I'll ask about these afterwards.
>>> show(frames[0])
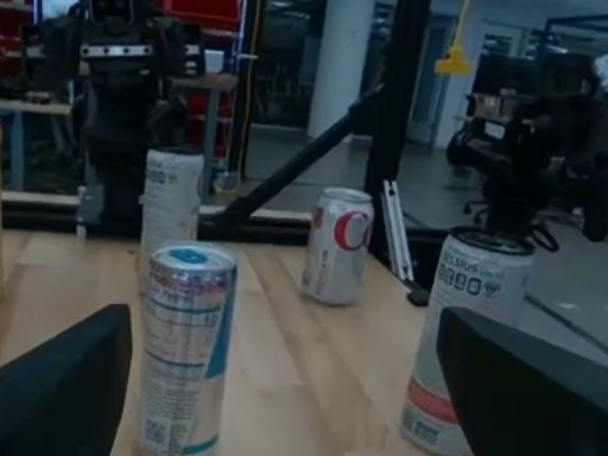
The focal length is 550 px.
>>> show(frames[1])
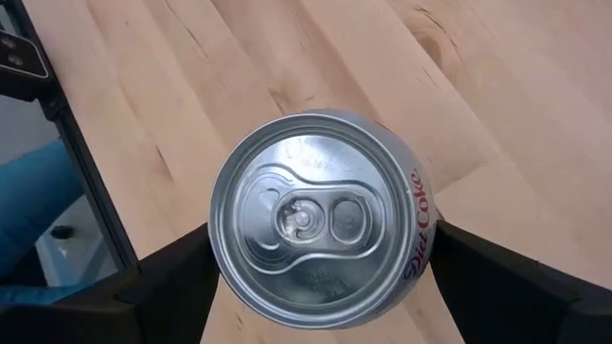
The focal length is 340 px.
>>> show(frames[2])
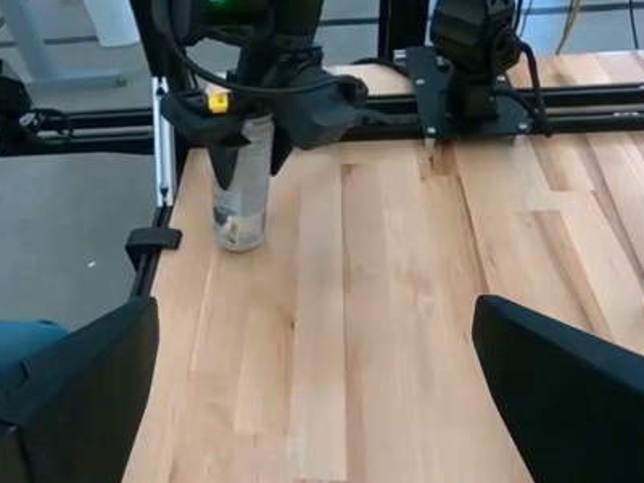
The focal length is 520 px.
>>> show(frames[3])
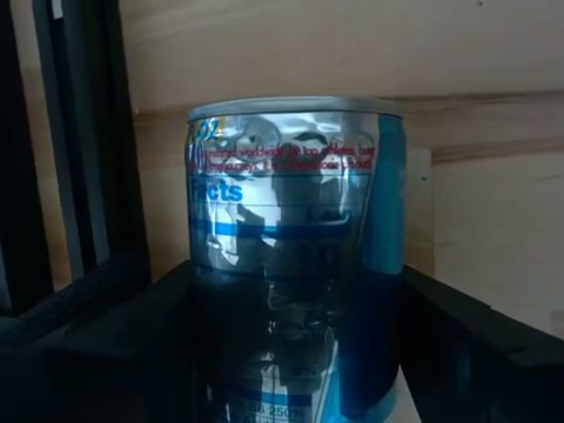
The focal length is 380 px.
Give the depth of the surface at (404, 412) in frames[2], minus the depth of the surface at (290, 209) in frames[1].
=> 35.2 centimetres
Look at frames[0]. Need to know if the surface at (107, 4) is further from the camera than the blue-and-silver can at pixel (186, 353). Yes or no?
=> yes
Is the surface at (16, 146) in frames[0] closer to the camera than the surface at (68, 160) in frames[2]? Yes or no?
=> no
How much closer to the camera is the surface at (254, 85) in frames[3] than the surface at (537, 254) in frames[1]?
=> 5.3 centimetres
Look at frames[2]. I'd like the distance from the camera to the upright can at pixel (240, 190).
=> about 47.6 centimetres
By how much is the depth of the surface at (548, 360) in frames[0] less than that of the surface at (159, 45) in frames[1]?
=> 15.5 centimetres
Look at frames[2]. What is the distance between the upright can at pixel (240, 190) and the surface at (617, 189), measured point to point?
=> about 41.6 centimetres
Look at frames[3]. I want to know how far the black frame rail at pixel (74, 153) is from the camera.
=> about 12.5 centimetres
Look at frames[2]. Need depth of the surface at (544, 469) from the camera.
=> about 8.9 centimetres
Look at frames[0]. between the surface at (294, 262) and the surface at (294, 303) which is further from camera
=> the surface at (294, 262)
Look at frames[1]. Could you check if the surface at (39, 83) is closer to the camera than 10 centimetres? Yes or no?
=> no
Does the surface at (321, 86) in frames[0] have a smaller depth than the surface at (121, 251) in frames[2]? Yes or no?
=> no
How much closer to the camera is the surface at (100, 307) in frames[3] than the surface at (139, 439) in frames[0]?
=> 23.5 centimetres
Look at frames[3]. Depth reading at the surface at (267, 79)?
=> about 11.3 centimetres
